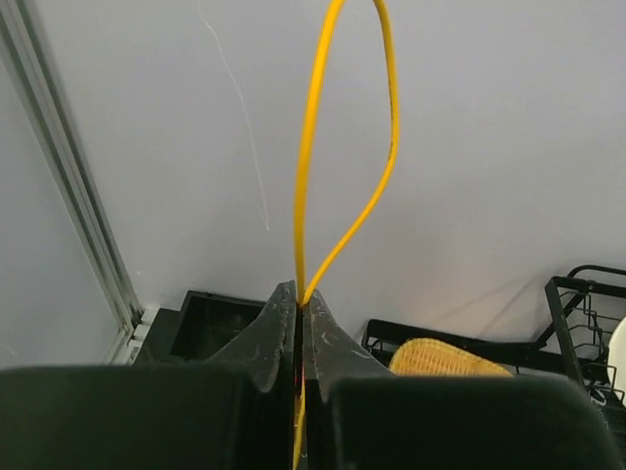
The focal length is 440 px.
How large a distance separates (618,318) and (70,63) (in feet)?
2.297

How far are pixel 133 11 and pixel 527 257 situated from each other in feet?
1.620

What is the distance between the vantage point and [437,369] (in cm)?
64.4

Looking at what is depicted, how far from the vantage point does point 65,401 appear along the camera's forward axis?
0.104 ft

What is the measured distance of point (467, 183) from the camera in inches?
18.21

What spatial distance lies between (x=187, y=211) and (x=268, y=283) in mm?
162

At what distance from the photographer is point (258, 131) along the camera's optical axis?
455mm

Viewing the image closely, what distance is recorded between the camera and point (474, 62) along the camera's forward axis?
0.374 meters

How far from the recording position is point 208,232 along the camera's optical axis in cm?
57.9

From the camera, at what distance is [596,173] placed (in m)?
0.432

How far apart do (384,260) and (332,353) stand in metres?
0.492

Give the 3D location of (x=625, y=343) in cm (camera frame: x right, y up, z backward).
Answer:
(34.8, -12.0, -48.5)

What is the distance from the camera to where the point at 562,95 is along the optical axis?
0.383m

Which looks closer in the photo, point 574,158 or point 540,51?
point 540,51

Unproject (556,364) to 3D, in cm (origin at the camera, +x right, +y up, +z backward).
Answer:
(37.0, -19.7, -66.1)

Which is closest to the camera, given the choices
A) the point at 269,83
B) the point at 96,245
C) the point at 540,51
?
the point at 540,51

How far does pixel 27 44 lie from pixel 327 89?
28.1cm

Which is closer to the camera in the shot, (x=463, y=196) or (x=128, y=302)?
(x=463, y=196)

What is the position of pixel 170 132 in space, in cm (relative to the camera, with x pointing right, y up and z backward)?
(-15.4, 11.0, -47.2)

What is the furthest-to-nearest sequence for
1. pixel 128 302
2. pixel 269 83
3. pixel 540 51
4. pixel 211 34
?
pixel 128 302 → pixel 269 83 → pixel 211 34 → pixel 540 51

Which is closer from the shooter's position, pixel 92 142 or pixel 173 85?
pixel 173 85

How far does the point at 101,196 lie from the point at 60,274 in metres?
0.111

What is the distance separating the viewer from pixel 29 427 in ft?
0.100
